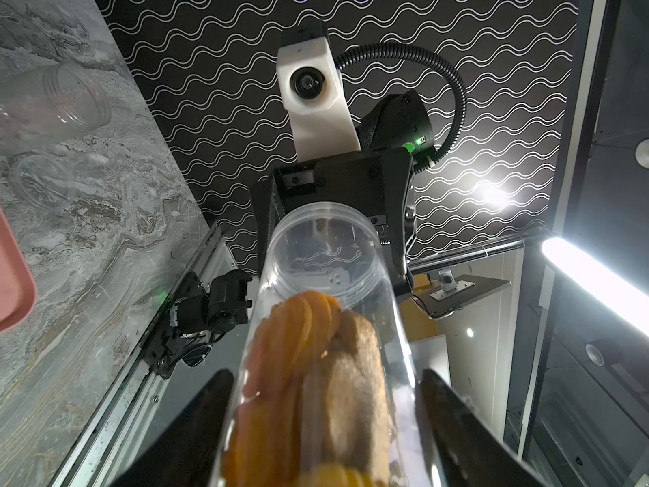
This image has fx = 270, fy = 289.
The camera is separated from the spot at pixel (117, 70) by 506 millimeters.
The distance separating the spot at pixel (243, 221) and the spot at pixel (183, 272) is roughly 224 millimeters.
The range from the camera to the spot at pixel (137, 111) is 537 millimeters.
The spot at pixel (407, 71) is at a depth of 589 millimeters.
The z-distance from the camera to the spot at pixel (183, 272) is 583 millimeters.
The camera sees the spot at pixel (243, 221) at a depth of 761 millimeters.
